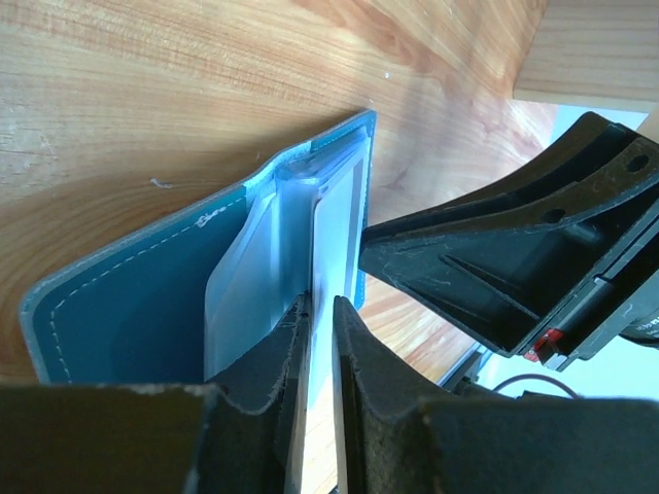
- Which one's further back, the spot at column 504, row 74 or the spot at column 383, row 359?
- The spot at column 504, row 74.
- How far is the spot at column 71, row 119 from where the picture was taken?
- ~3.7 inches.
- For this image, determine the depth of the spot at column 534, row 75.
- ~15.5 inches.
- how far away is the spot at column 508, row 314 from the camera in this shot
- ~7.7 inches.
- I'd like the distance from the camera to the spot at column 585, row 319.
- ~7.2 inches.
- Depth estimate for the spot at column 136, row 337, please.
- ~4.3 inches.
